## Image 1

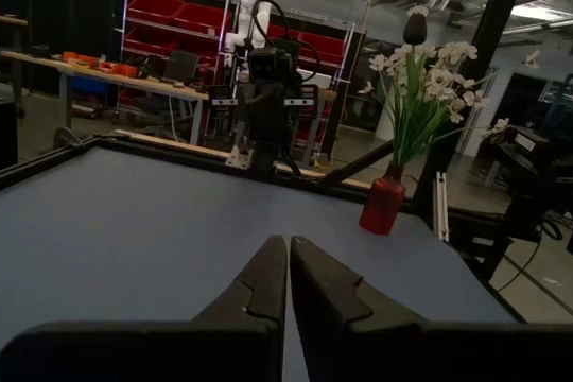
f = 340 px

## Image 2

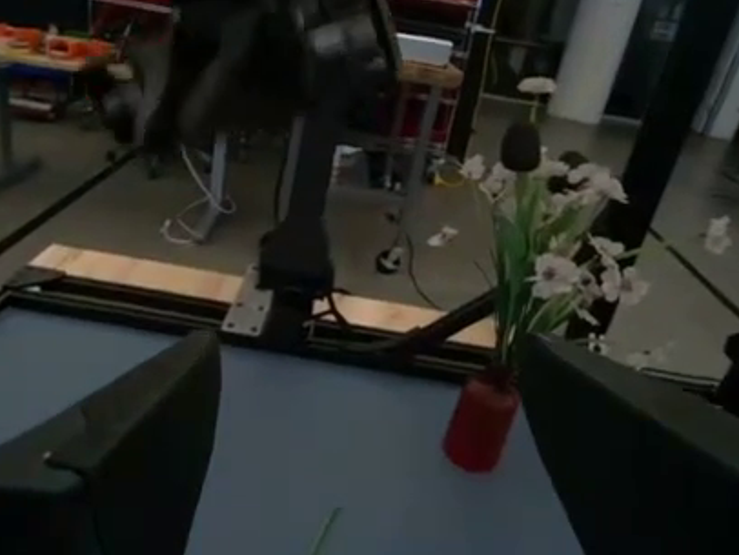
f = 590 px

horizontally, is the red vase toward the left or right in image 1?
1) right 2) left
1
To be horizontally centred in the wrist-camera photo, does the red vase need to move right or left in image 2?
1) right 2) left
2
